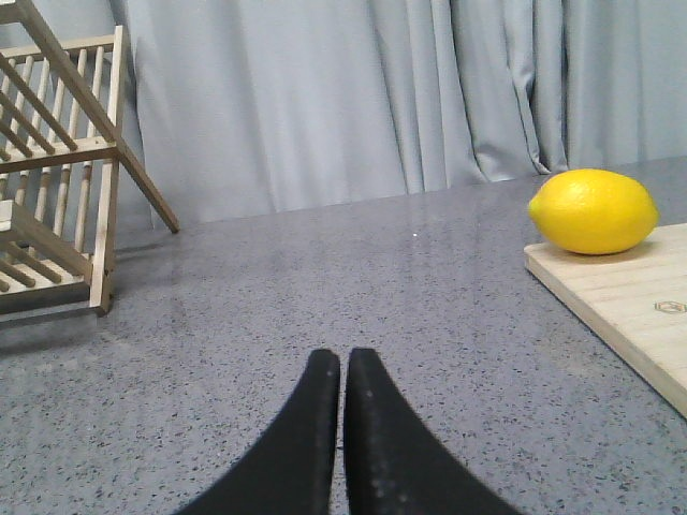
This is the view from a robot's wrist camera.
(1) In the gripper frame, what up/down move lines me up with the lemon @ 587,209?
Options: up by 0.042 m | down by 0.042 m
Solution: down by 0.042 m
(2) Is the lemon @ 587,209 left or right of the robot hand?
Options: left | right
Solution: right
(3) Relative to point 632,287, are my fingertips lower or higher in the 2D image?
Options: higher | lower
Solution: lower
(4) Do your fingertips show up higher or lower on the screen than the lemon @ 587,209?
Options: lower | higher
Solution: lower
